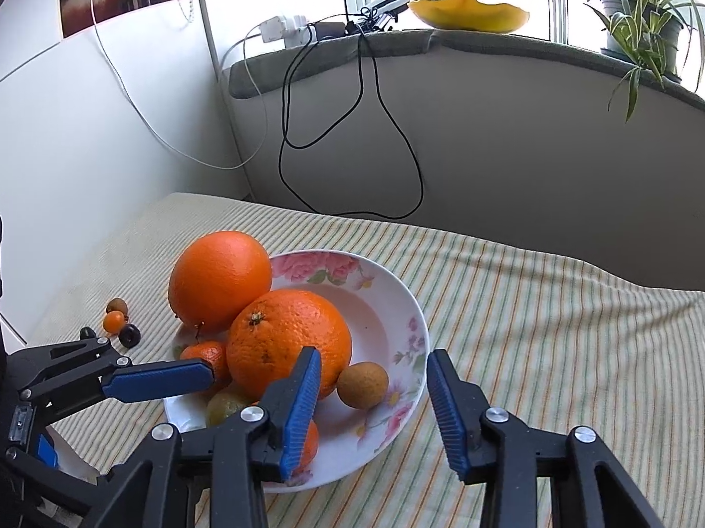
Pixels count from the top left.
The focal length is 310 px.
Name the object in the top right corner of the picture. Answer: a potted plant
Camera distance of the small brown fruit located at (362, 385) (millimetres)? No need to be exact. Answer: 146 mm
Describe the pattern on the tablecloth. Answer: thin coloured stripes
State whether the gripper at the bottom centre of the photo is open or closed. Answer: open
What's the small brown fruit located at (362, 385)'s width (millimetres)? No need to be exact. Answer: 26 mm
